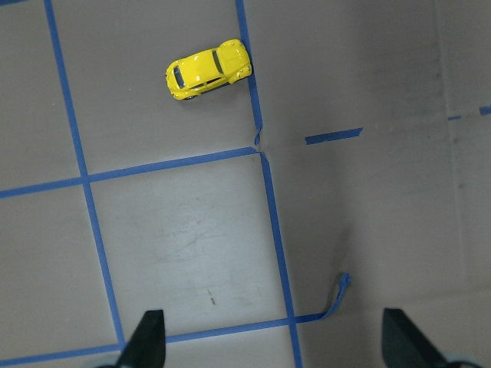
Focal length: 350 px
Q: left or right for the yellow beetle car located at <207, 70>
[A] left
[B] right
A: A
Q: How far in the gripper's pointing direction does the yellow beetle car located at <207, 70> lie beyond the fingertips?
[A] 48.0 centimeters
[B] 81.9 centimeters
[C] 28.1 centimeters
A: C
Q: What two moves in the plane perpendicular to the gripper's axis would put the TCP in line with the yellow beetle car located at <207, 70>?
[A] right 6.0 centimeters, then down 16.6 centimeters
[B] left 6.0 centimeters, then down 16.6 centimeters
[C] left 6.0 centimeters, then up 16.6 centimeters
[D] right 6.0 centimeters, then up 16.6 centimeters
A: C
